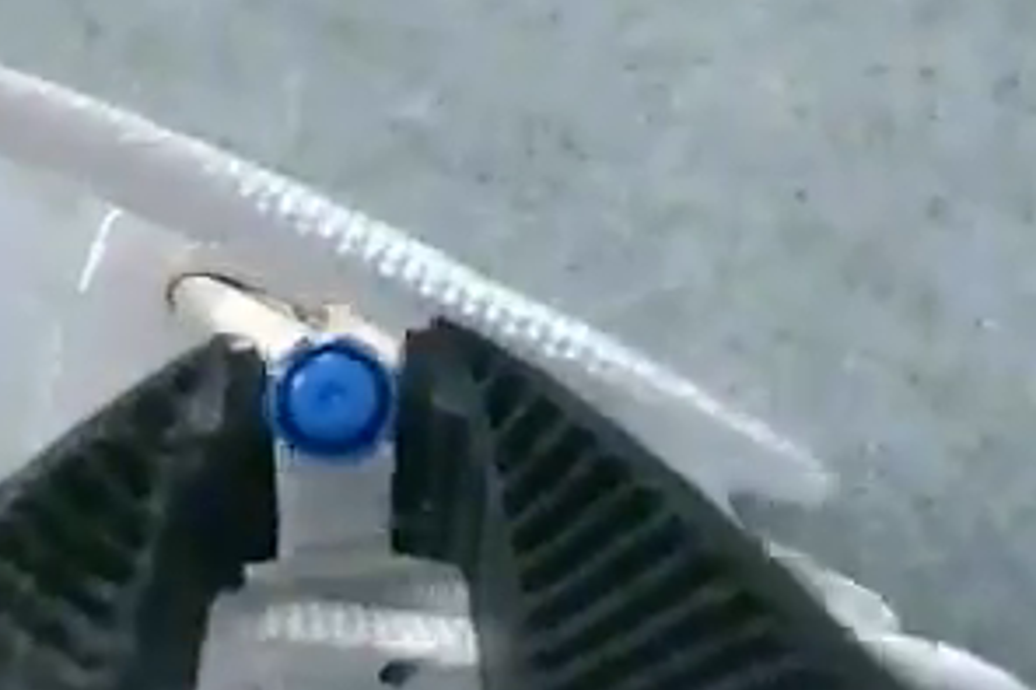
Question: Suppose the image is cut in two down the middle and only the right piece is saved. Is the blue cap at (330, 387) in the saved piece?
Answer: no

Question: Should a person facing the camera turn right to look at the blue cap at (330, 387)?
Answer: yes

